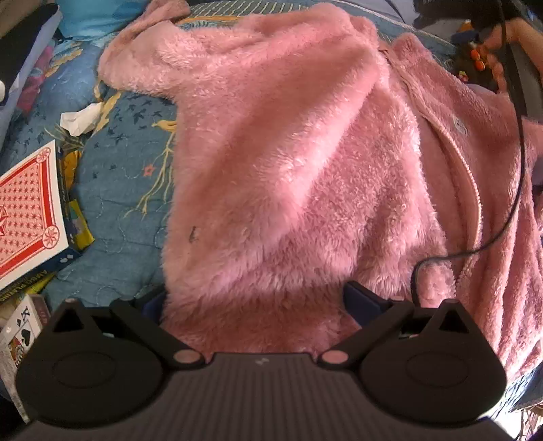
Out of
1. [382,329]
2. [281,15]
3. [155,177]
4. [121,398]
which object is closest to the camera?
[121,398]

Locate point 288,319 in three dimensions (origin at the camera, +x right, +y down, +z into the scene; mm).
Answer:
(13, 48, 119)

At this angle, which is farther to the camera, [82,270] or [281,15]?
[281,15]

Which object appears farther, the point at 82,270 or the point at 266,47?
the point at 266,47

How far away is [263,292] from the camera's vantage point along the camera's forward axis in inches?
4.77

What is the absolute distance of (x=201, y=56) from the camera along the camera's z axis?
0.193 metres

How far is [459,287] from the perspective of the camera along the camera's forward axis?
14.2 centimetres

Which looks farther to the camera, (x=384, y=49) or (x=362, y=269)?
(x=384, y=49)

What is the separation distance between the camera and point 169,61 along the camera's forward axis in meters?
0.189

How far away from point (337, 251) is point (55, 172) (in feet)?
0.736

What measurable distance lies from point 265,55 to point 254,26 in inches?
2.46

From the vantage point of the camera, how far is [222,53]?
7.73 inches

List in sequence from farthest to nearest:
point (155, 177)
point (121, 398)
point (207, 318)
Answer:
point (155, 177) > point (207, 318) > point (121, 398)

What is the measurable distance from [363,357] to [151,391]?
0.056 metres

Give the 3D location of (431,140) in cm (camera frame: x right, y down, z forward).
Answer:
(16.3, -7.9, 19.4)

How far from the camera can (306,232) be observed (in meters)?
0.133

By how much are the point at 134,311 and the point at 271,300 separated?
0.066m

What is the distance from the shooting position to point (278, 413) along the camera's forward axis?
0.134 ft

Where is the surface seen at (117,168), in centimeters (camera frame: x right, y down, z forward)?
(-11.9, -4.4, 18.3)

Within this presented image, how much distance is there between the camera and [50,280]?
0.149 m

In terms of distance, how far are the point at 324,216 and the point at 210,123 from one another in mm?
98

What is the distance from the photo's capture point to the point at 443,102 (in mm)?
235

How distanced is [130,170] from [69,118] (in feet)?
0.534
